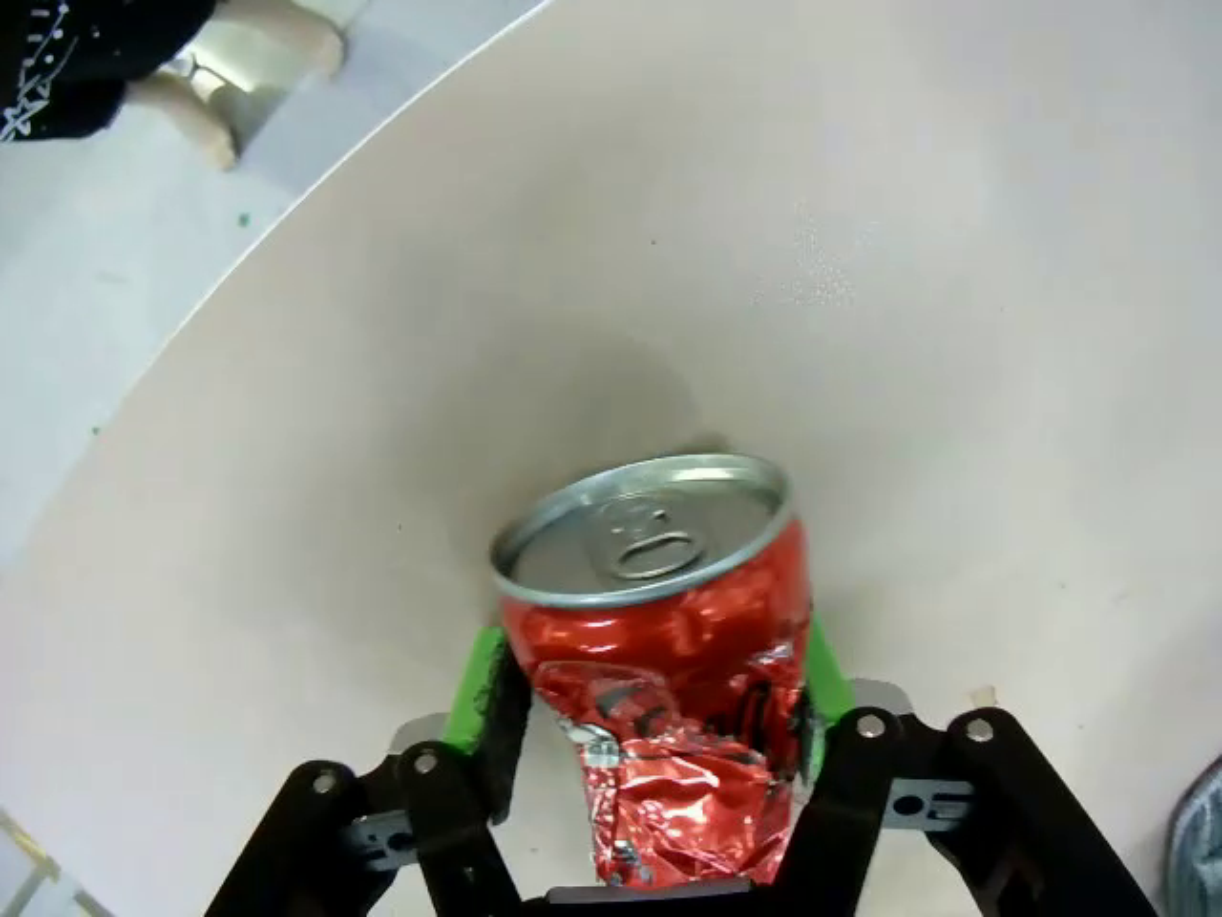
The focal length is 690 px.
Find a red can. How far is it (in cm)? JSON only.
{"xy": [655, 587], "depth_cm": 11.1}
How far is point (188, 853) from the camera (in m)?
0.189
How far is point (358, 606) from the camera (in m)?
0.150
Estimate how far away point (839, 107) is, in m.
0.115
